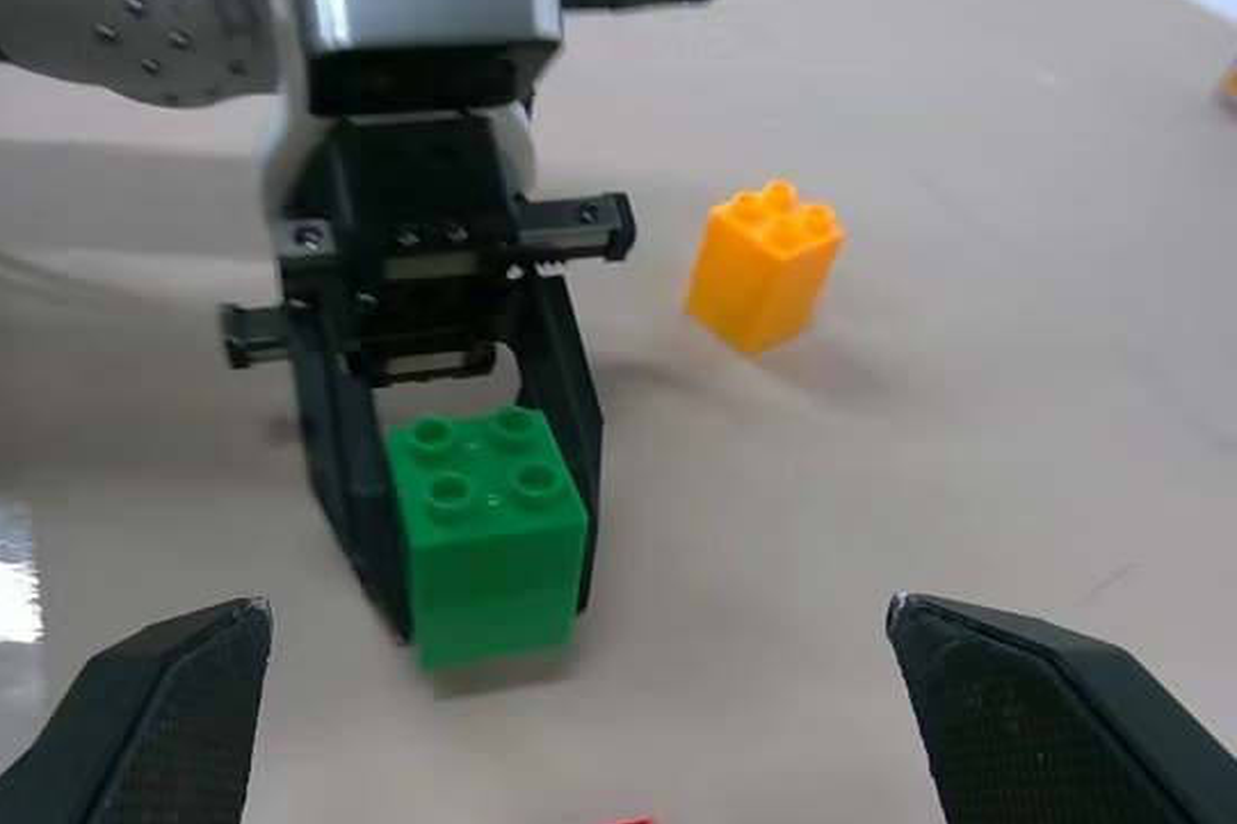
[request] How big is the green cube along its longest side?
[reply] 4.8cm
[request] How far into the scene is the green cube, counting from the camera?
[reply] 16.7cm
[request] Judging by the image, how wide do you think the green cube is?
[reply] 3.3cm
